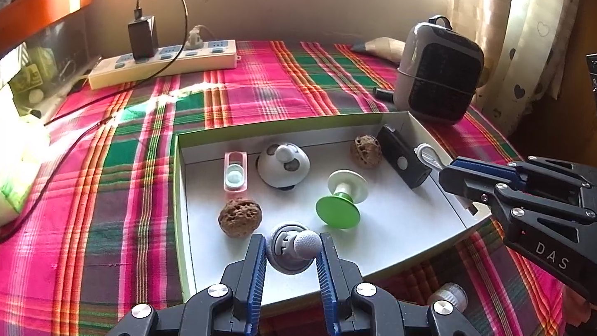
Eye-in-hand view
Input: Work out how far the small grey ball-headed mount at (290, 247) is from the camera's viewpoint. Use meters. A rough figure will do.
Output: 0.11 m
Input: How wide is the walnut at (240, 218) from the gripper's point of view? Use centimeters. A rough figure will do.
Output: 3 cm
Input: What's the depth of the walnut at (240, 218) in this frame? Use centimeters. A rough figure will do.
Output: 16 cm
